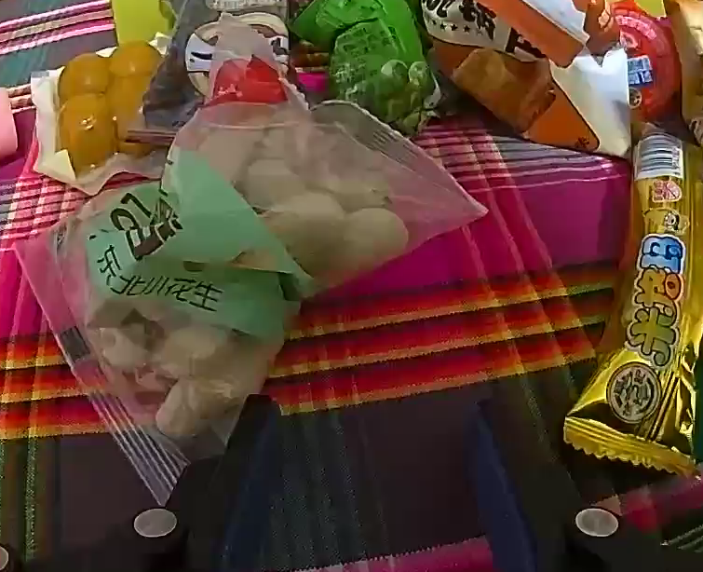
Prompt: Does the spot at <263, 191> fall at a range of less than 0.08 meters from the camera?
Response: No.

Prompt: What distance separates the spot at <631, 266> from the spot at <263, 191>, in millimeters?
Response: Approx. 97 millimeters.

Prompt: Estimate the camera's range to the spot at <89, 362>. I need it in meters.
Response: Approx. 0.136 meters.

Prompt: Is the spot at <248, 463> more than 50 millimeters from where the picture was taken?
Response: Yes.

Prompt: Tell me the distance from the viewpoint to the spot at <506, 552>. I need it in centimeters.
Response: Approx. 8.2 centimeters.

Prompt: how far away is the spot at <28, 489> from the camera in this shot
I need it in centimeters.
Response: Approx. 11.6 centimeters.

